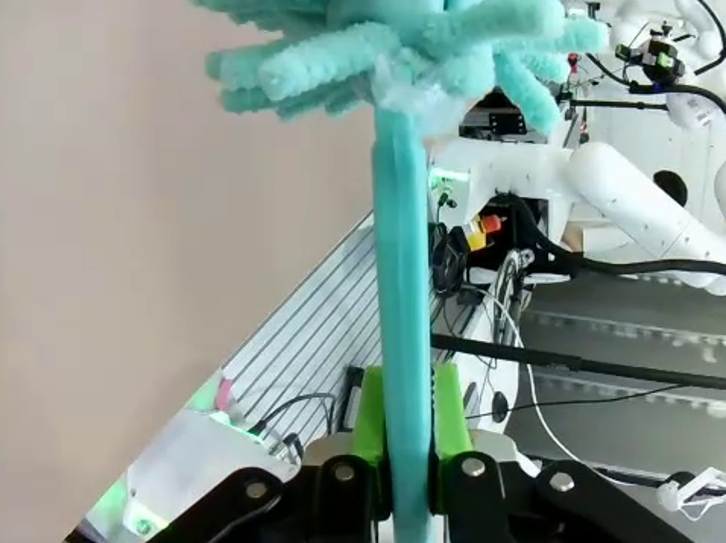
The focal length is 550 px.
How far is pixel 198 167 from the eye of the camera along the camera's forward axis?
39.6 centimetres

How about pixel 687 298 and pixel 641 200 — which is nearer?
pixel 641 200

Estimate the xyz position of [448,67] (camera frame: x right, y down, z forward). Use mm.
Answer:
(14, -34, 87)

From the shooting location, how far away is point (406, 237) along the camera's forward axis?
10.2cm

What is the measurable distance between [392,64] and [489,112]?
225.3 centimetres

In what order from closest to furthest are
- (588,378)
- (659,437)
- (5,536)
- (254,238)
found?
(5,536)
(254,238)
(659,437)
(588,378)

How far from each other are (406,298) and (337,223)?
479 millimetres

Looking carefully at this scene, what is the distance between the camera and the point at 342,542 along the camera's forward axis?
86mm

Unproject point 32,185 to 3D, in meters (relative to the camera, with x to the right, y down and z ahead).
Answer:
(-0.193, -0.049, 0.279)

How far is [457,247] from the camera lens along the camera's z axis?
1.264 metres

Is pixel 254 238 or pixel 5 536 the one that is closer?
pixel 5 536

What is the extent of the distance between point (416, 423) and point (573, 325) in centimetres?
404.3

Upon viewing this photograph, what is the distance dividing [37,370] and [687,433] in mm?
3528

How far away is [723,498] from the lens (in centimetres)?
127.5

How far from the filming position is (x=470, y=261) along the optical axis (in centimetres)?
134.7

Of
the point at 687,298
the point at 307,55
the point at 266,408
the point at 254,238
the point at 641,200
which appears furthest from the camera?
the point at 687,298

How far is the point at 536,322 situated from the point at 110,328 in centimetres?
392.0

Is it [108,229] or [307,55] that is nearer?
[307,55]

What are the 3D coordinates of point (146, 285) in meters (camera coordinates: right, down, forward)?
(-0.153, 0.011, 0.368)

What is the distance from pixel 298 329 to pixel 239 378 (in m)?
0.142

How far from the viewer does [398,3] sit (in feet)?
0.276

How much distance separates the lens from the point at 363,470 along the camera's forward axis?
0.104 metres

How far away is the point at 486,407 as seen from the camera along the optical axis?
143.4 centimetres
